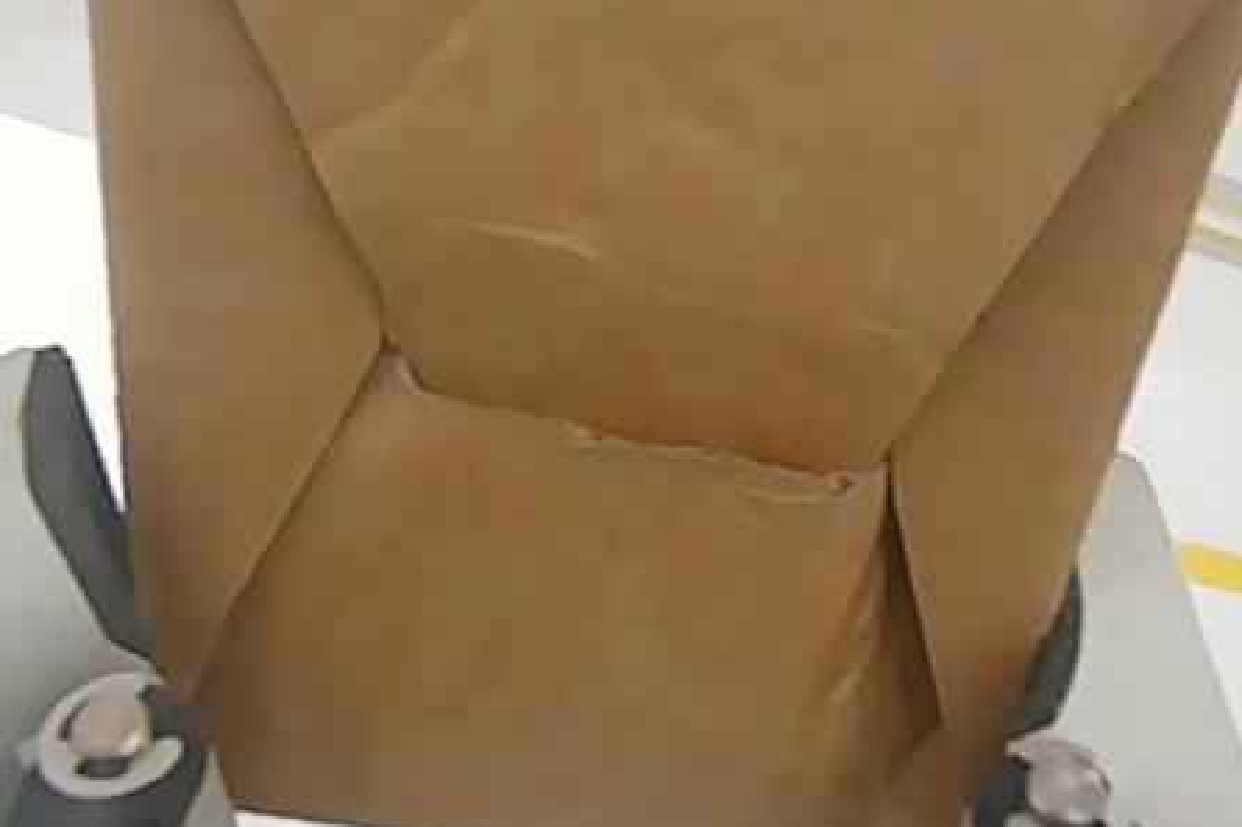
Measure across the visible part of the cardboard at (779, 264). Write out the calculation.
Real span ≈ 7.3 cm
Edges: (107, 193), (1160, 305)
Span in pixels = sqrt((1160 - 107)^2 + (305 - 193)^2) = 1059 px
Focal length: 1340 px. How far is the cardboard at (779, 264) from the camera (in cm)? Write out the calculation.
Distance from the camera = focal length * real span / span in pixels = 1340 * 7.3 / 1059 = 9.2 cm
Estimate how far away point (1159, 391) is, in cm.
250.8
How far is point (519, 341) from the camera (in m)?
0.094
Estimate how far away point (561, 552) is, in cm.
10.2
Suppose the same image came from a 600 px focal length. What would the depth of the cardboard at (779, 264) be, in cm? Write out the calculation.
Distance from the camera = focal length * real span / span in pixels = 600 * 7.3 / 1059 = 4.1 cm
